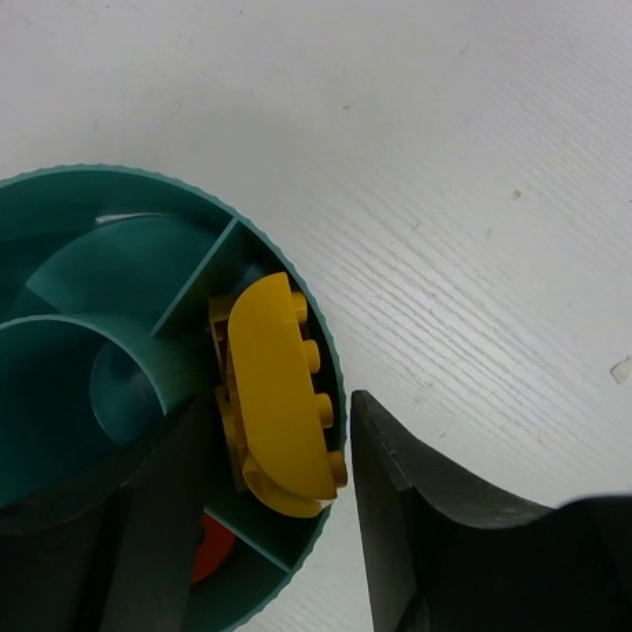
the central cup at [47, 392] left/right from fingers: 82 millimeters left
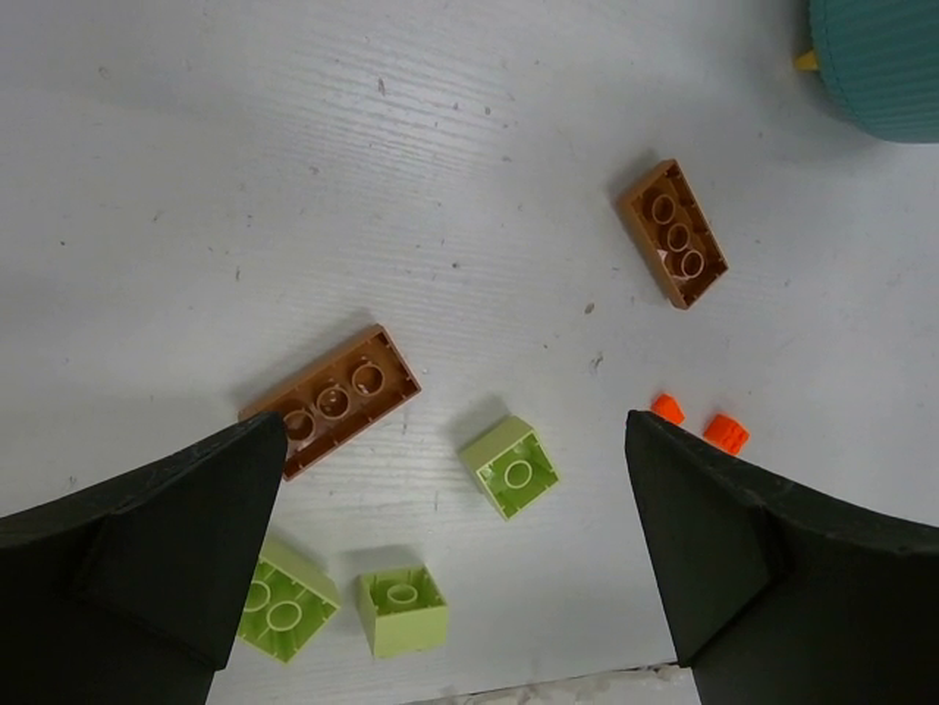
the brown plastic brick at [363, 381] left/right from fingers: 38 millimeters left
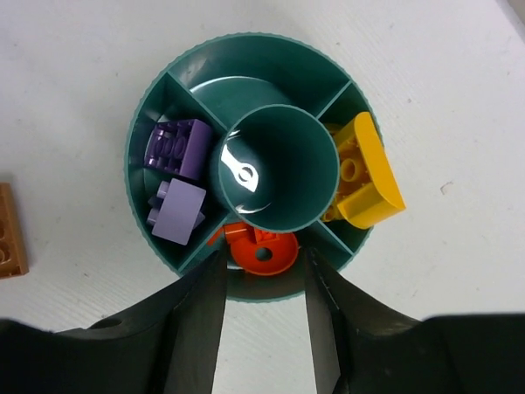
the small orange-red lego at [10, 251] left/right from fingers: 176 millimeters left
